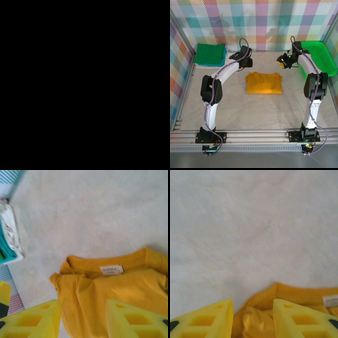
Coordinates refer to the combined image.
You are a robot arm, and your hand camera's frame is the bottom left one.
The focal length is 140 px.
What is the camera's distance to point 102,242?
23.5 cm

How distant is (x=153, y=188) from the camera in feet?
0.527

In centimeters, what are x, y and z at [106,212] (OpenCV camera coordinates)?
(3.5, -6.4, 21.2)

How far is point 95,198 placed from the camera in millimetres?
218

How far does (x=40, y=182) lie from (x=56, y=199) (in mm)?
66

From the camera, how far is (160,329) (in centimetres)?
5.6

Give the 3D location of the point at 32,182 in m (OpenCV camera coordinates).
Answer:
(-0.123, -0.171, 0.322)

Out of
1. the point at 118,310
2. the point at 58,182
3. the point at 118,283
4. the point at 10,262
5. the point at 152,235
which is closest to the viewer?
the point at 118,310

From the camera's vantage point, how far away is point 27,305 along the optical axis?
2.161ft

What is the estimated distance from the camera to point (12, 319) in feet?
0.212

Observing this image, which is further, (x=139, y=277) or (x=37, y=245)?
(x=37, y=245)

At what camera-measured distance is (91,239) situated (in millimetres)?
250

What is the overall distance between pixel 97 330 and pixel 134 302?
0.090 meters

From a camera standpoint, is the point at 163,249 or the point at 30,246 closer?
the point at 163,249

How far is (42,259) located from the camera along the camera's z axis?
1.318 feet

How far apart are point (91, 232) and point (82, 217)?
1.24 inches

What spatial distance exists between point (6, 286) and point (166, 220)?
0.892ft
